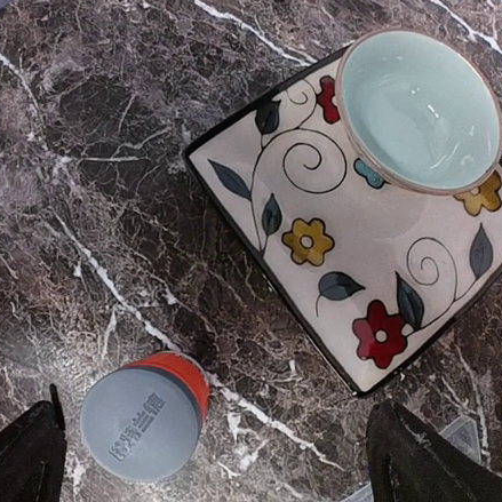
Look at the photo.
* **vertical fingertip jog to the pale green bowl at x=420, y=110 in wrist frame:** up by 0.058 m
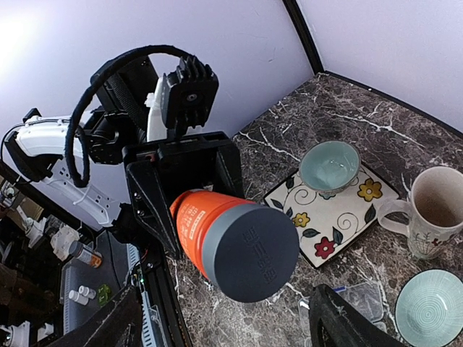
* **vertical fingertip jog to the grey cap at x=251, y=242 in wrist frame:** up by 0.010 m
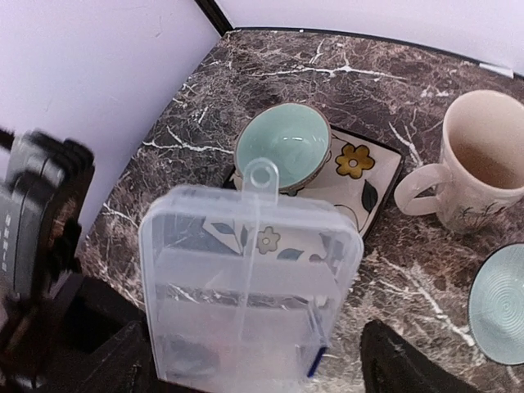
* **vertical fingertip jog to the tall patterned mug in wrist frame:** up by 0.014 m
